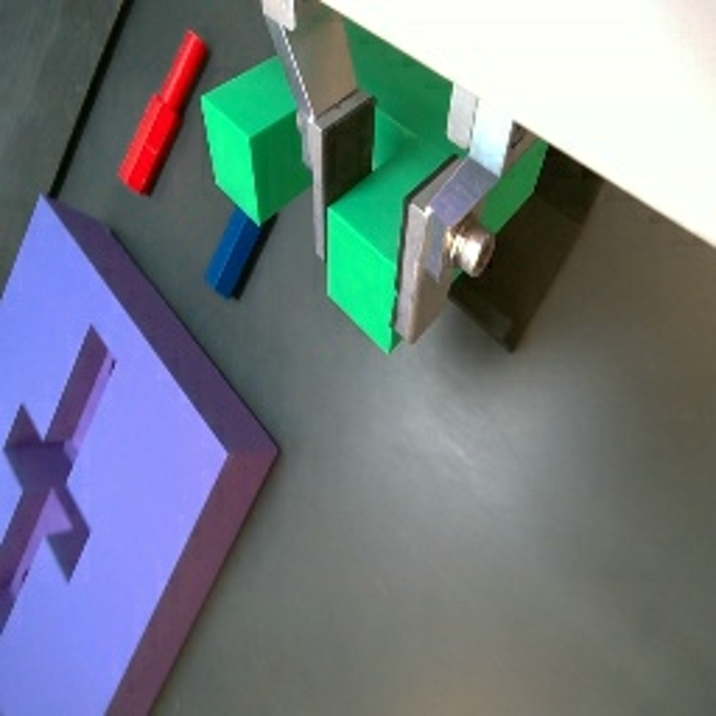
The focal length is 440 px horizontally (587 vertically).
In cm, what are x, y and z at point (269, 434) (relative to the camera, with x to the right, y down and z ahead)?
(-5.2, 3.7, 28.9)

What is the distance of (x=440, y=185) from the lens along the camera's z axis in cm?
11.8

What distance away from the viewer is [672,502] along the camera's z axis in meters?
0.20

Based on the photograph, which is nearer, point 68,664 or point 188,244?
point 68,664

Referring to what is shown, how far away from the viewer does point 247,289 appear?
0.31 metres

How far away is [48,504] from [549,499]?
0.35m

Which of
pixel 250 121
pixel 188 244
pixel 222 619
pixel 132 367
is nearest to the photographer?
pixel 250 121

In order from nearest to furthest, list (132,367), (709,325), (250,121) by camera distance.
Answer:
1. (250,121)
2. (709,325)
3. (132,367)

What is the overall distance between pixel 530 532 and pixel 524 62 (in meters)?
0.19

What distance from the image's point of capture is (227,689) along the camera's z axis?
11.37 inches

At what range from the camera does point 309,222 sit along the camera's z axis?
28.9 cm

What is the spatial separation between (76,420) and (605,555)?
34.1 cm

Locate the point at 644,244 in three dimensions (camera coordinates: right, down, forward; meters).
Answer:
(0.142, -0.042, 0.209)

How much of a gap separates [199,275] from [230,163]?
154mm

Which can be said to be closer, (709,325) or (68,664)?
(709,325)

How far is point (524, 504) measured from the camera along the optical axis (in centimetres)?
22.3

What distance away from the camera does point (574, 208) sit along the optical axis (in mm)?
217

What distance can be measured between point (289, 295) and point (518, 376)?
14.8 centimetres

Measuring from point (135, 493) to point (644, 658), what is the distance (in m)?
0.27

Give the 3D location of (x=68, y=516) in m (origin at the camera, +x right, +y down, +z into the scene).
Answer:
(-0.206, 0.085, 0.318)

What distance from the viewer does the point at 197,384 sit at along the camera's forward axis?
0.27 m

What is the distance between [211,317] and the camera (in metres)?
0.32

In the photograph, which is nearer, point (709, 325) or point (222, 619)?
point (709, 325)
